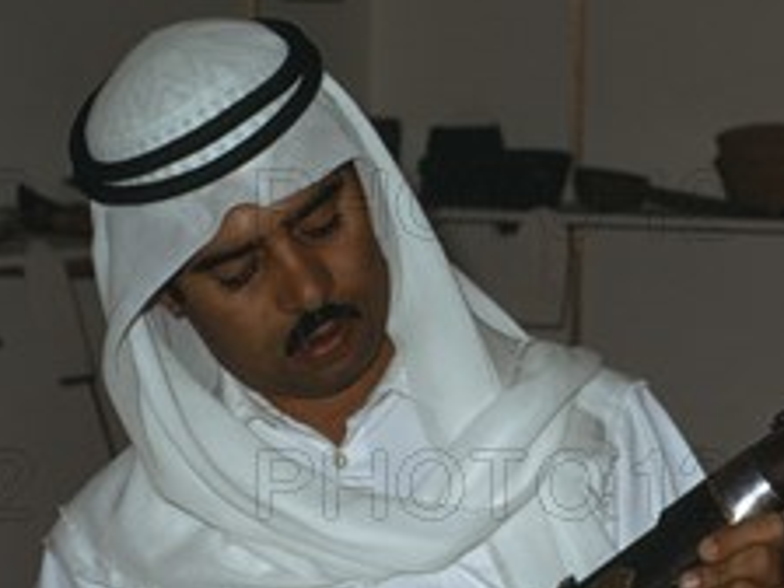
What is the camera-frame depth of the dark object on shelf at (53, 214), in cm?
385.5
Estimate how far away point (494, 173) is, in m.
4.539
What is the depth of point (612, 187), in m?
4.422
